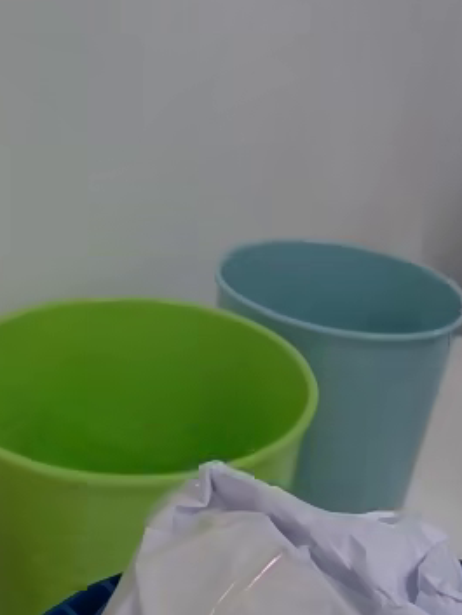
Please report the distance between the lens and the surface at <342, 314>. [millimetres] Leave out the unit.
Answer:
531
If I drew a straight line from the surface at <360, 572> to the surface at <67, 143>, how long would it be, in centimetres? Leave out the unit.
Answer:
40.6
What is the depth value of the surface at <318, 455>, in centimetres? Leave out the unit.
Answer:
41.0
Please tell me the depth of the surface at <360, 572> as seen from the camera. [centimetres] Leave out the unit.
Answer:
9.8
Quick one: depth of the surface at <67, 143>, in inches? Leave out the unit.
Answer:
18.0
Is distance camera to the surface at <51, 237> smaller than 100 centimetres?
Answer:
Yes.
